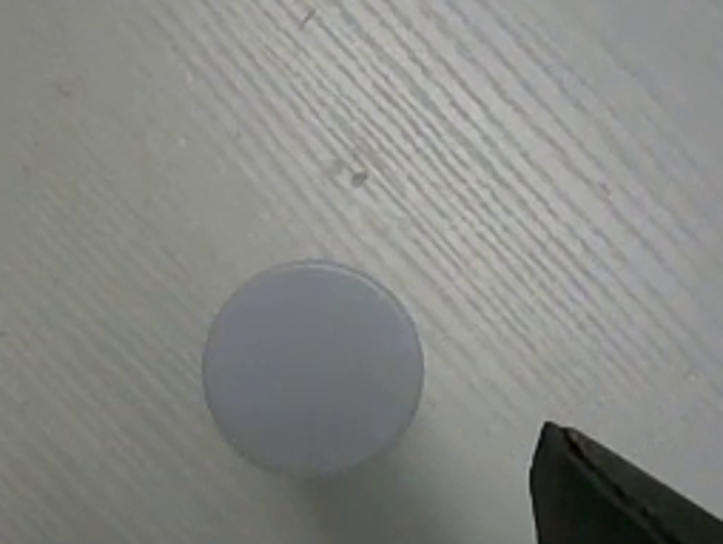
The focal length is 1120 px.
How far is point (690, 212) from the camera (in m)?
0.260
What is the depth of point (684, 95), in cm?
26.1
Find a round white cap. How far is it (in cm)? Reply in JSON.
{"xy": [311, 348], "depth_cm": 15.1}
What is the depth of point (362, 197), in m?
0.267
